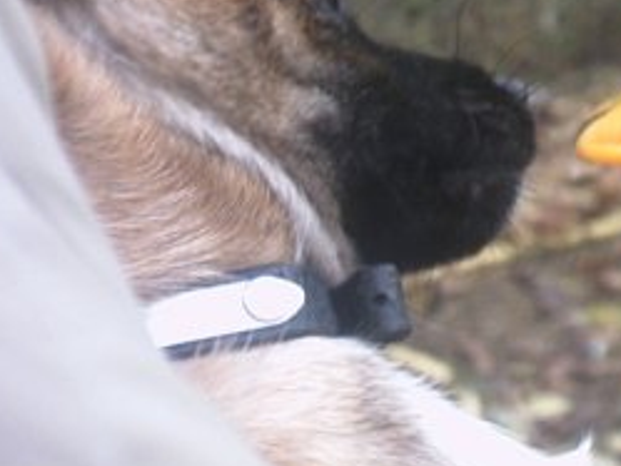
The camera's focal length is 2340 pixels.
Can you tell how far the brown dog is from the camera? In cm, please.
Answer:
48.3 centimeters
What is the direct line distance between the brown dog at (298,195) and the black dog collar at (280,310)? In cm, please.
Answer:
4.6 centimeters
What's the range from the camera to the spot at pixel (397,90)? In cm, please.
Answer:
51.2 centimeters
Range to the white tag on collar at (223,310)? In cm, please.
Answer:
43.2 centimeters
